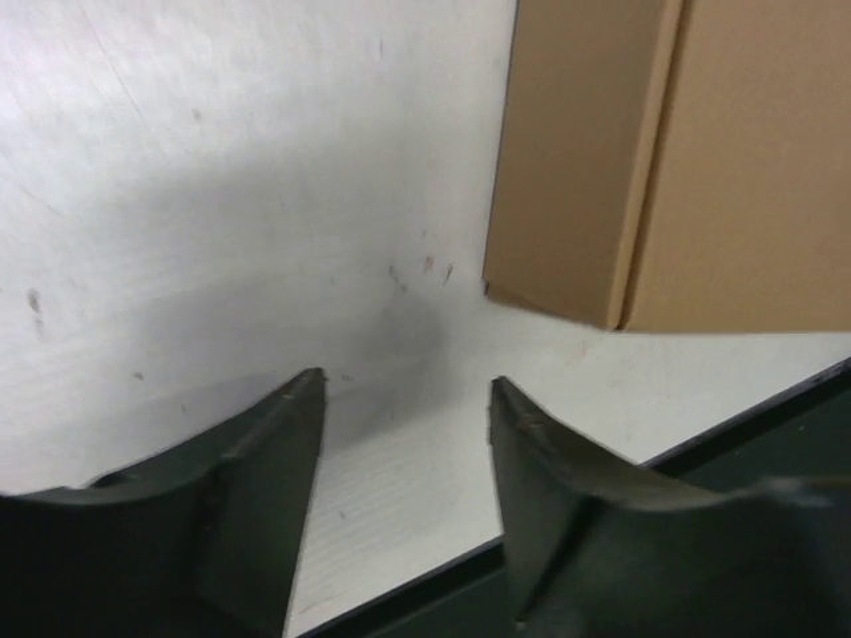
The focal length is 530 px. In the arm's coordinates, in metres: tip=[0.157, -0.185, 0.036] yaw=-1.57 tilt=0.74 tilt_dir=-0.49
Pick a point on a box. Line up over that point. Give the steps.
Box: pixel (672, 192)
Going straight down, the gripper lands at: (378, 360)
Offset right in the image ≈ 0.045 m
Offset up in the image ≈ 0.054 m
Image right, in the arm's axes = (cos(yaw), sin(yaw)) = (cos(-1.57), sin(-1.57)) = (0.001, -1.000)
Image up, in the arm's axes = (-sin(yaw), cos(yaw)) = (1.000, 0.001)
Move = offset right × image right + offset up × image up = 0.045 × (0.001, -1.000) + 0.054 × (1.000, 0.001) = (0.054, -0.045) m
Target = tip + move = (0.157, -0.185) + (0.054, -0.045) = (0.211, -0.230) m
Distance to move = √(0.054² + (-0.045)²) = 0.070 m
Lined up already (within 0.02 m)? 0.070 ≥ 0.02, so no
